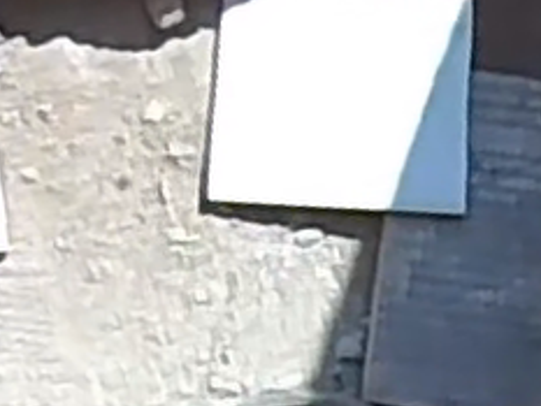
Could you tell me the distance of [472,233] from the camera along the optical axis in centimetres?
61.9

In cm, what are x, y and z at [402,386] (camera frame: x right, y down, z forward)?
(5.4, 7.6, 61.8)

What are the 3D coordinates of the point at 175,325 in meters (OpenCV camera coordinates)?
(-0.040, 0.052, 0.624)

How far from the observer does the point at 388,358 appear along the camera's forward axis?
61.8cm

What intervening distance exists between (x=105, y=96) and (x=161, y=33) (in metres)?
0.036

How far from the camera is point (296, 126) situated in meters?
0.625

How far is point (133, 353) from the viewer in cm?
62.2

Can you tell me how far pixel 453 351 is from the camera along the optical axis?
0.618 m

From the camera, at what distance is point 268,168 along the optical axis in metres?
0.623

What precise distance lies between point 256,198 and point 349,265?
0.162 feet

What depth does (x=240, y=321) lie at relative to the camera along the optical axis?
627mm

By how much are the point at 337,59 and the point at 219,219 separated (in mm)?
83

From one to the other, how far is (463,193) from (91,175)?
0.155m

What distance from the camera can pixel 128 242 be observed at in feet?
2.053

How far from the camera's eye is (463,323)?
0.618 m

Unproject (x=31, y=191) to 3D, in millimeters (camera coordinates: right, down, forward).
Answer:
(-102, -5, 624)

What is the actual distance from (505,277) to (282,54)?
130 millimetres

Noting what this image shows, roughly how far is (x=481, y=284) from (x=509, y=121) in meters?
0.069
